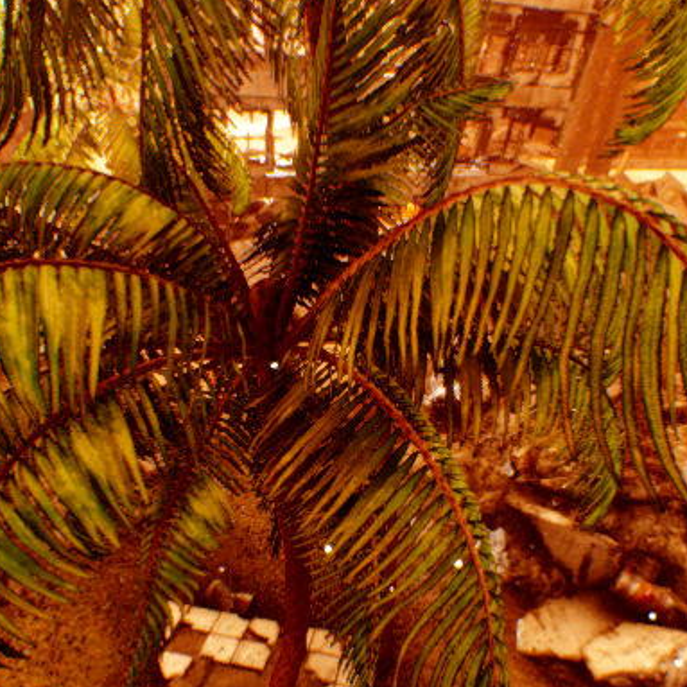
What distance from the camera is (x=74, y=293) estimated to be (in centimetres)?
205

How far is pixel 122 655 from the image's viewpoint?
8.64 meters

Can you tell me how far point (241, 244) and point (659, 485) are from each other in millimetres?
14431

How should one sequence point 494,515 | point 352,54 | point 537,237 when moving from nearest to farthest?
point 537,237
point 352,54
point 494,515

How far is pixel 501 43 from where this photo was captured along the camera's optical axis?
2438 inches

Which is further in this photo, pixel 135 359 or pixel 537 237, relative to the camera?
pixel 135 359

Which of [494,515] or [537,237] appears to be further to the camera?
[494,515]

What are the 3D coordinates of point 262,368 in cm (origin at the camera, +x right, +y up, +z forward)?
(-46, -16, 332)

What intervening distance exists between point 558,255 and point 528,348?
0.88 ft

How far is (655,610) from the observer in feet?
28.9

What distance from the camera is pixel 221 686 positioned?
314 inches

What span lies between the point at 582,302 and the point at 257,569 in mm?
10477

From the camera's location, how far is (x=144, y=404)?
7.56 ft

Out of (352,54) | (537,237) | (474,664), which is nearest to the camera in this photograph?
(537,237)

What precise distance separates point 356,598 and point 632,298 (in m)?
1.98

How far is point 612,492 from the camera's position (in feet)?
11.5

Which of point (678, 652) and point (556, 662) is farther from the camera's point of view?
point (556, 662)

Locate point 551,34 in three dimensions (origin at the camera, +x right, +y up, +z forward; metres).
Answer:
(8.48, 12.30, 25.11)

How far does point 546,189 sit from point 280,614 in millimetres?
9683

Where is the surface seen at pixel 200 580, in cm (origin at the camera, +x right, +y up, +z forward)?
(-276, -459, 1058)

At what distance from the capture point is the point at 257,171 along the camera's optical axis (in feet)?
64.8

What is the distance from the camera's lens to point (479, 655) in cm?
197

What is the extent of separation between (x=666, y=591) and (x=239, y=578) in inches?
313
